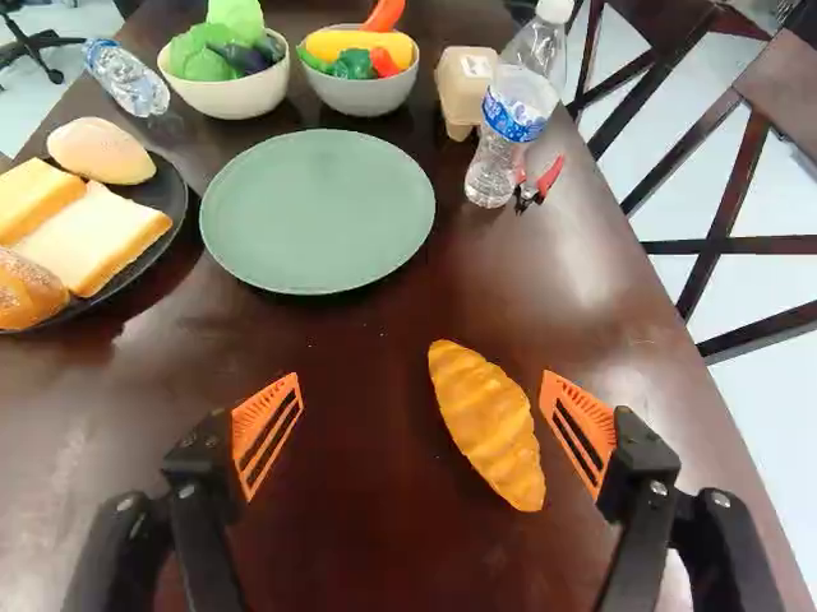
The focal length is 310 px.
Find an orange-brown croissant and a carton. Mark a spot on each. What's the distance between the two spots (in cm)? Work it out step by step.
Orange-brown croissant: pixel (488, 427), depth ~ 21.7 cm
Carton: pixel (465, 89), depth ~ 39.0 cm
Difference across the image ~ 37.4 cm
Depth difference = 39.0 - 21.7 = 17.3 cm
Straight-line distance = sqrt(difference across the image**2 + depth difference**2) = sqrt(37.4**2 + 17.3**2) = 41.2 cm
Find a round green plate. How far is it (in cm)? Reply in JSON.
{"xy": [318, 211], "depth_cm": 35.4}
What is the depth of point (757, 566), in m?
0.079
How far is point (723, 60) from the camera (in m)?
2.473
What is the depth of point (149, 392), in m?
0.254
